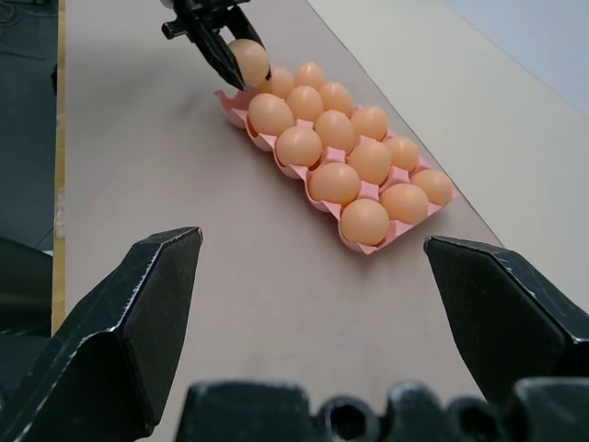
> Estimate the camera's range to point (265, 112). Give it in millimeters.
325 millimeters
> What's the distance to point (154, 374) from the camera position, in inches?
2.6 inches
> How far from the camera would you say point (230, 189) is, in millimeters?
330 millimeters
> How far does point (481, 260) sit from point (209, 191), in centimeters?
27.2 centimeters
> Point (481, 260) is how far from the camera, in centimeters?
7.6 centimeters
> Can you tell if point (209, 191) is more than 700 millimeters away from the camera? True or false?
false
